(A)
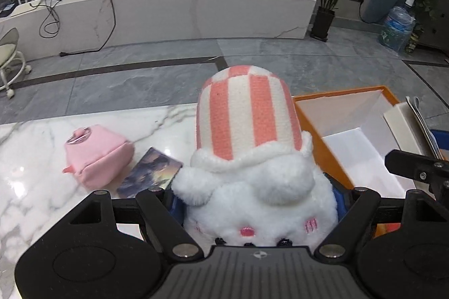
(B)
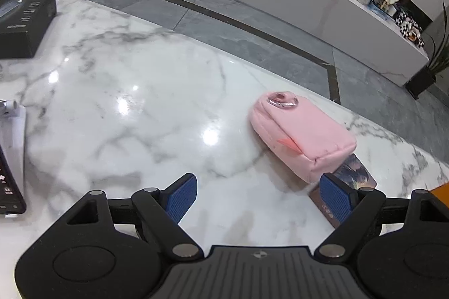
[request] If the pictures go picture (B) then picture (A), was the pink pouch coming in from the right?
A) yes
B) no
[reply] A
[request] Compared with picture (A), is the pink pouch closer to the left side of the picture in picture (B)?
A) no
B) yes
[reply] A
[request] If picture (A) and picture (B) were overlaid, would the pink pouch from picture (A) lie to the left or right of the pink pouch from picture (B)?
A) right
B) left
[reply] B
